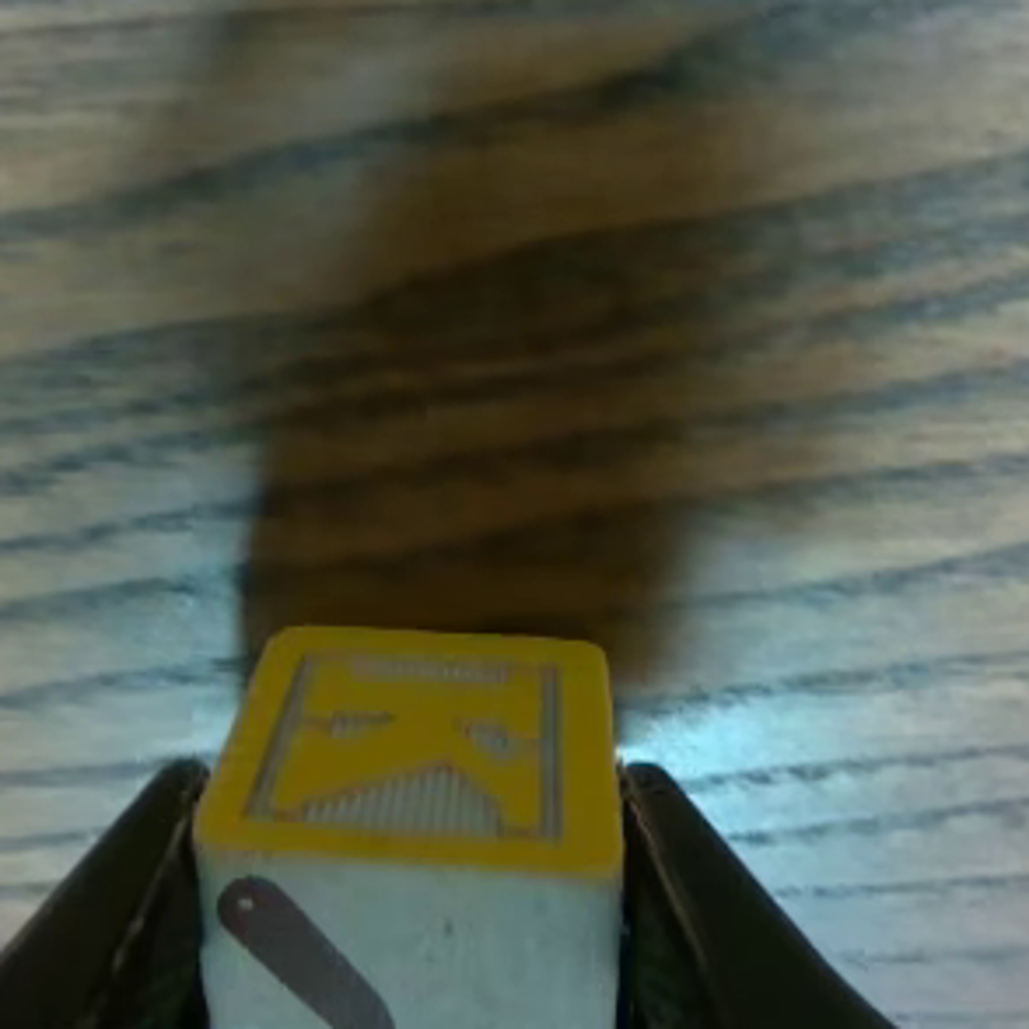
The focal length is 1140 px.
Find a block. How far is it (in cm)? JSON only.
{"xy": [404, 831], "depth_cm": 7.9}
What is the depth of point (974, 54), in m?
0.084
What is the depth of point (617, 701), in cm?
10.6
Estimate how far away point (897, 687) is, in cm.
10.3
